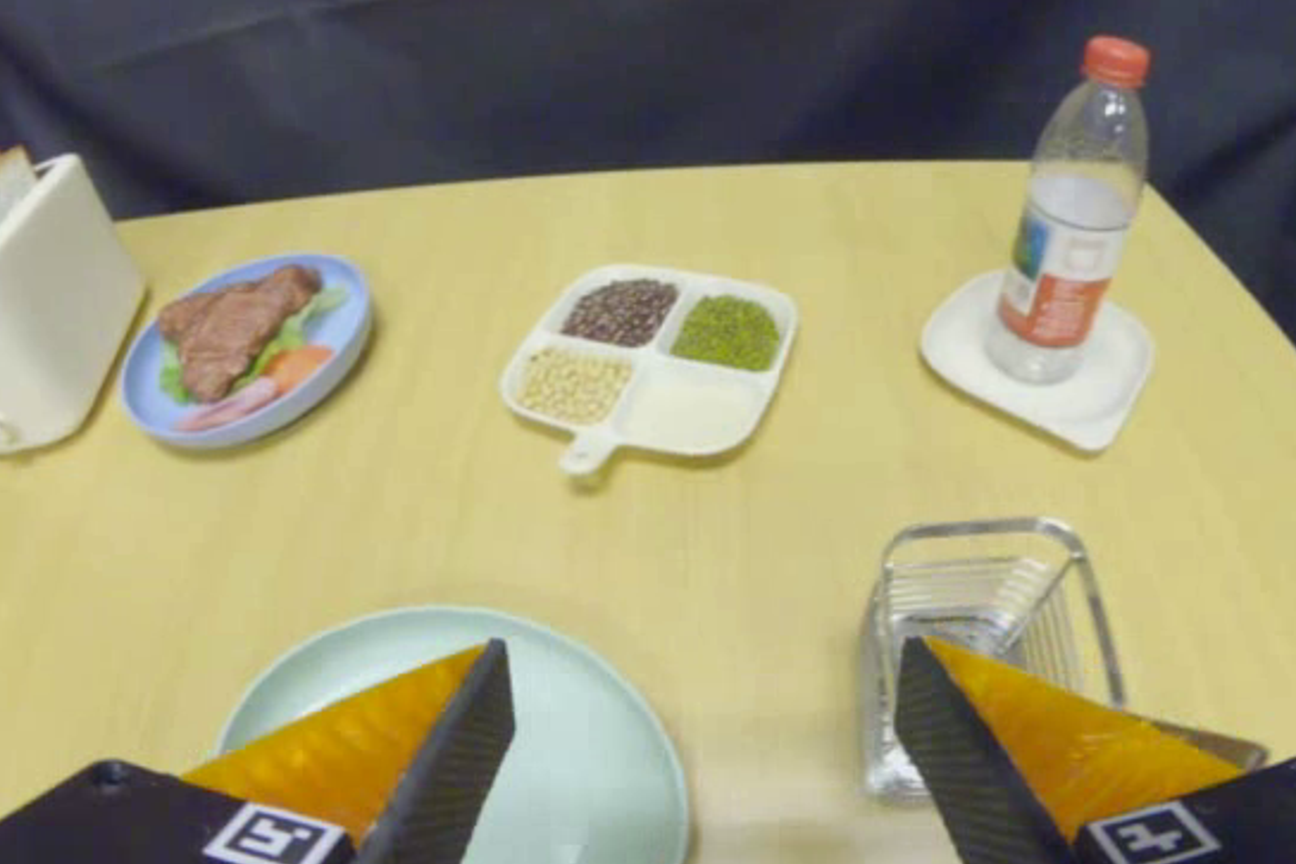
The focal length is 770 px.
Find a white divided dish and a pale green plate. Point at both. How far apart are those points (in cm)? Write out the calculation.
White divided dish: pixel (680, 408), depth ≈ 42.4 cm
Pale green plate: pixel (584, 812), depth ≈ 23.3 cm
Difference across the image ≈ 16.4 cm
Depth difference = 42.4 - 23.3 = 19.1 cm
Total distance = √(difference across the image² + depth difference²) = √(16.4² + 19.1²) = 25.2 cm
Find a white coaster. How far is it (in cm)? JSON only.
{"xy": [1063, 396], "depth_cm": 42.6}
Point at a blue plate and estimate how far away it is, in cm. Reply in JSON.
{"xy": [332, 372], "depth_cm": 43.0}
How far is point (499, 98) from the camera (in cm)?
75.4
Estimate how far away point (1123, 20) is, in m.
0.699
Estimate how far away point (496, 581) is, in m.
0.339
